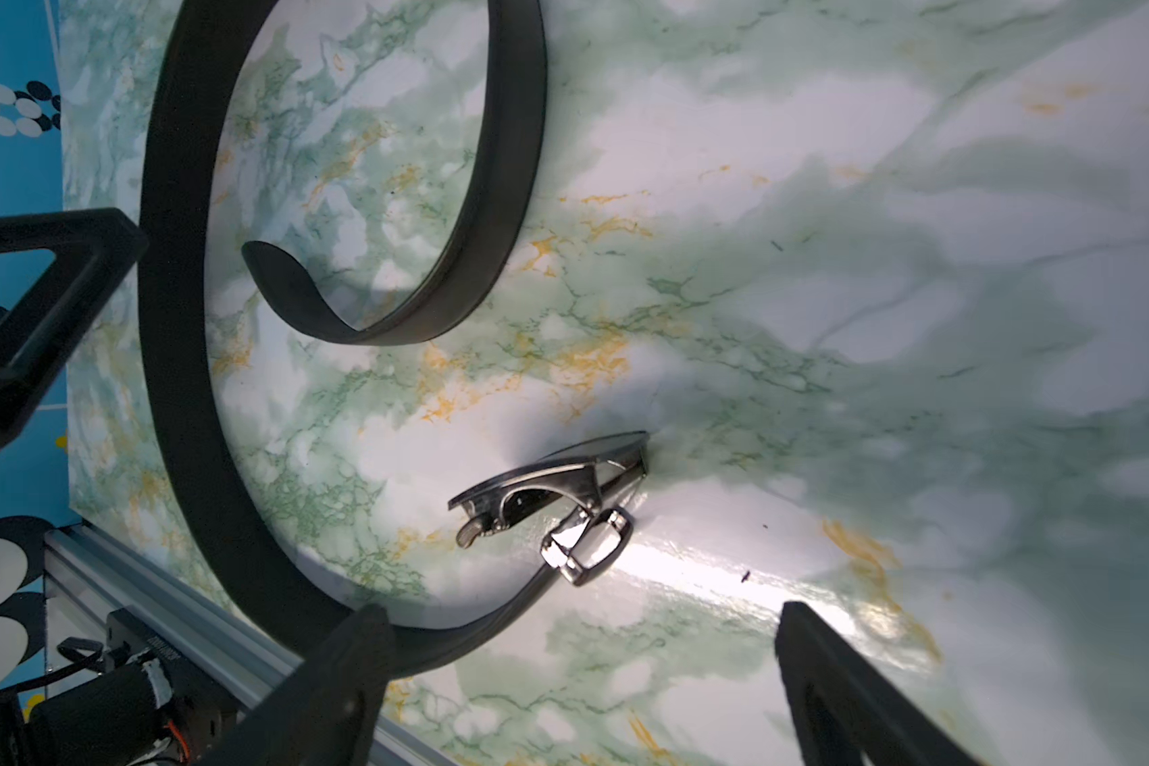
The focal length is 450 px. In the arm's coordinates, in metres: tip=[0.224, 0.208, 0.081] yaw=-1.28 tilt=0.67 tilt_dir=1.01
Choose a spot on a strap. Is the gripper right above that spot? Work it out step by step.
Strap: at (228, 3)
Spot straight below the gripper: (666, 530)
Error right in the image ≈ -0.248 m
Error up in the image ≈ 0.249 m
Image right, in the arm's axes = (cos(yaw), sin(yaw)) = (cos(-1.28), sin(-1.28)) = (0.287, -0.958)
Image up, in the arm's axes = (-sin(yaw), cos(yaw)) = (0.958, 0.287)
Move = error right · image right + error up · image up = -0.248 · (0.287, -0.958) + 0.249 · (0.958, 0.287) = (0.167, 0.309) m
New position = tip + move = (0.224, 0.208) + (0.167, 0.309) = (0.391, 0.517) m
Length of the move = √(0.167² + 0.309²) = 0.351 m
Lined up (within 0.02 m)? 0.351 ≥ 0.02, so no
